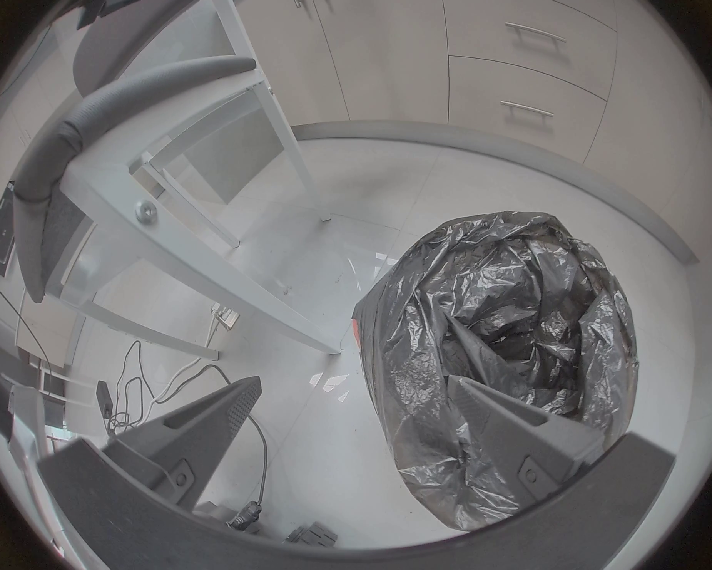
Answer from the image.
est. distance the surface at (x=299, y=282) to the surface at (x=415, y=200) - 38.9 centimetres
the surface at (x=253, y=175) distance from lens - 80.6 centimetres
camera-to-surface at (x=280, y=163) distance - 81.9 centimetres
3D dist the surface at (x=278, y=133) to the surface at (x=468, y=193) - 51.6 centimetres
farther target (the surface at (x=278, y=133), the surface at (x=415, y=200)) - the surface at (x=415, y=200)
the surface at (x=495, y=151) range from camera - 52.7 centimetres
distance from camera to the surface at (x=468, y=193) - 50.0 centimetres
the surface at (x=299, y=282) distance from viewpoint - 48.7 centimetres
